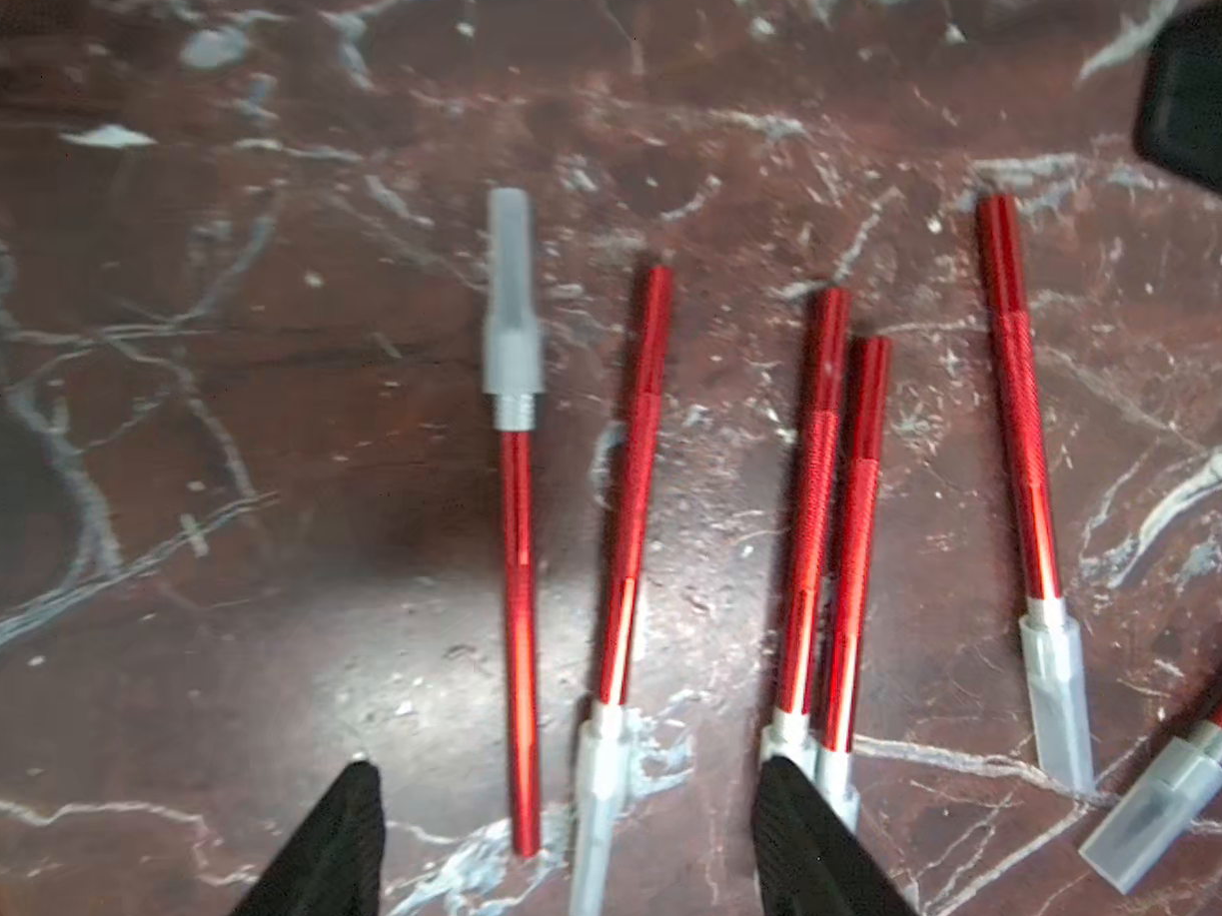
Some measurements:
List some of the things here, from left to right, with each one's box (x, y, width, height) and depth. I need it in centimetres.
- red pen with cap: [484, 188, 60, 669]; 14.3 cm
- red pen with cap: [759, 288, 91, 490]; 16.1 cm
- red pen with cap: [813, 338, 78, 492]; 15.9 cm
- red pen with cap: [978, 194, 116, 598]; 16.7 cm

